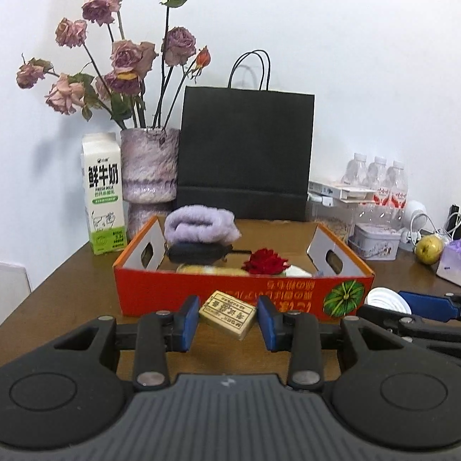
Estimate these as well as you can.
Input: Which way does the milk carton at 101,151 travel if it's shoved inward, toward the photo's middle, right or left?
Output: right
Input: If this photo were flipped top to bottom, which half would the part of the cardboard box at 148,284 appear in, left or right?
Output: left
